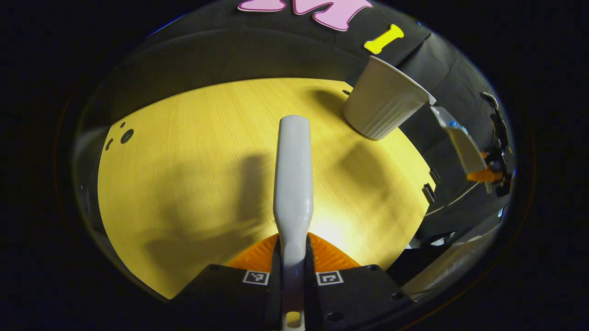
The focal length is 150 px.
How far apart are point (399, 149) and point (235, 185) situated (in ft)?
1.715

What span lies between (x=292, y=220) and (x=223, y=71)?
435 mm

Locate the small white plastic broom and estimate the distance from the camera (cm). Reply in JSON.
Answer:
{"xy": [293, 184], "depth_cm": 12.6}

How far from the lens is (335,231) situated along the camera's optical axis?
0.230 m

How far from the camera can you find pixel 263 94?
351 millimetres

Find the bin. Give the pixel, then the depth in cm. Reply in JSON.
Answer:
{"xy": [384, 105], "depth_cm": 27.2}

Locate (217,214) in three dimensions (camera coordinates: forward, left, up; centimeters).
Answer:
(19.2, 11.6, -7.7)

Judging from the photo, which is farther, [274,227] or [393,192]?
[393,192]

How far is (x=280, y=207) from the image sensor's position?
0.115 m

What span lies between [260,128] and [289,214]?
0.234 m

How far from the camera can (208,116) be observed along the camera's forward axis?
26.7cm

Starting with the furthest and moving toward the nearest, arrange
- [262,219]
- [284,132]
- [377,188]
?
1. [377,188]
2. [262,219]
3. [284,132]

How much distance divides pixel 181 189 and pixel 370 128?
1.489 ft

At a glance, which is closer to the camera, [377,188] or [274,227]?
[274,227]

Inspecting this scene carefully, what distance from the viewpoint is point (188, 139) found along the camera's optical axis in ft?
0.758

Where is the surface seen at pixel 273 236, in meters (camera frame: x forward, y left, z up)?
(0.130, 0.021, -0.075)

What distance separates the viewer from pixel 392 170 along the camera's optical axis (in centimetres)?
35.4

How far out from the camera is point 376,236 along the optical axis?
0.803 ft

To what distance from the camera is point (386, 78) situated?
0.721 feet
